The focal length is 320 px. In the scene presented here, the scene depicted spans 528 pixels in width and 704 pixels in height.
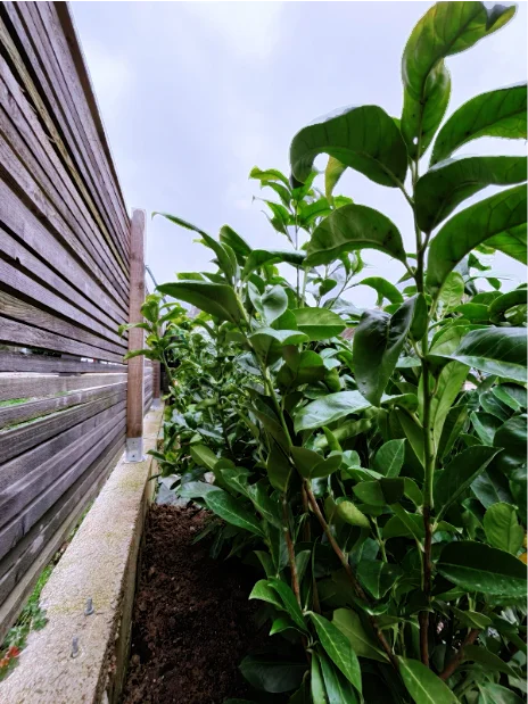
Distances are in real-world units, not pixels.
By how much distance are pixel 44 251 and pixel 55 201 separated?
0.81 feet

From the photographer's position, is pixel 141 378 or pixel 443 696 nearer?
pixel 443 696

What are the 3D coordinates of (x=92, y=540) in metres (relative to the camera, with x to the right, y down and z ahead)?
(-0.67, 0.74, 1.25)

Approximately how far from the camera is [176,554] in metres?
1.39

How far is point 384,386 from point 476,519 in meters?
0.42

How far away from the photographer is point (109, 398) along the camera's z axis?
2.15 metres

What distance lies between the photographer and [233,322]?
1.58 feet

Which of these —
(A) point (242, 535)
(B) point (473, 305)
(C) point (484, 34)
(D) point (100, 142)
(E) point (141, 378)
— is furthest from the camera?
(E) point (141, 378)

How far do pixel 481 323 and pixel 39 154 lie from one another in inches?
58.4

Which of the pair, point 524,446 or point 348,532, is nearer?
point 524,446

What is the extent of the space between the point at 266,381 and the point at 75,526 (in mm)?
1537

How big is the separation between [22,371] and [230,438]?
703 mm

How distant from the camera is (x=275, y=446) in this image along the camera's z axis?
53 centimetres

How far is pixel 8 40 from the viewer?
3.04ft

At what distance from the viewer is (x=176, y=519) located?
5.72ft

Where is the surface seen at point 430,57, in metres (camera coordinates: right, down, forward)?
(0.17, -0.29, 0.32)

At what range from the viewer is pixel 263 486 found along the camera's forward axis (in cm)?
65

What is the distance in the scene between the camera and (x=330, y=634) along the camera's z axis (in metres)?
0.48

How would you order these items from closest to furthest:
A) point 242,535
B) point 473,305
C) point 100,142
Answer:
point 473,305 → point 242,535 → point 100,142

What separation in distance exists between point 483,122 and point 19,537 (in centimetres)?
143

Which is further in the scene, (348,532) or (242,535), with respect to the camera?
(242,535)

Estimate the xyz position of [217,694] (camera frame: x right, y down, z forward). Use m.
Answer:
(-0.12, 0.88, 0.82)

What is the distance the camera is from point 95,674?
709 millimetres
